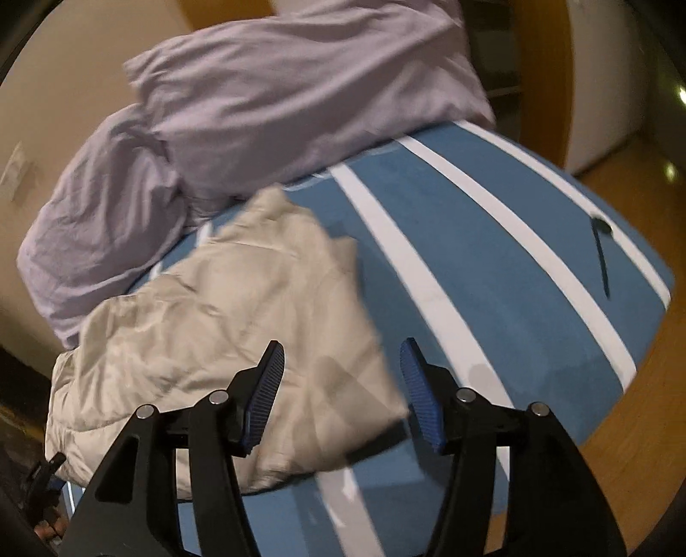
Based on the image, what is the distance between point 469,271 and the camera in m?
0.230

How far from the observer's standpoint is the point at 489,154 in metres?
0.324

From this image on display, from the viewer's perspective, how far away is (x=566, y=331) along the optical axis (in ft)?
0.539

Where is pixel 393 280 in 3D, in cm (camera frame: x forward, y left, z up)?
(25.1, -4.9, -0.2)

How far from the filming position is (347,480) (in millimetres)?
158

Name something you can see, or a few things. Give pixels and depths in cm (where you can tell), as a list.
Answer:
- jacket (214, 321)
- bed (493, 278): 21.8 cm

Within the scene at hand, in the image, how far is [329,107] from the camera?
0.338 metres

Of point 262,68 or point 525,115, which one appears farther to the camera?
point 525,115

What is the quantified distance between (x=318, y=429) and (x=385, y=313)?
123 millimetres

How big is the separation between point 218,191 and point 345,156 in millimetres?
222

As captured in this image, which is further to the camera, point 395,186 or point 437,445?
point 395,186

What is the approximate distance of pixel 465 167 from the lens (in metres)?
0.319

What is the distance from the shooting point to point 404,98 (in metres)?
0.360

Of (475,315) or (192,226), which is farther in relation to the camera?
(192,226)

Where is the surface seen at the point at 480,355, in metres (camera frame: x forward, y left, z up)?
(0.184, -0.110, -0.061)

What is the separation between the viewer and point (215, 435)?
5.7 centimetres

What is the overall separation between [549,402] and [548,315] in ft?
0.253

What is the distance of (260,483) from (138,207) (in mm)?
472
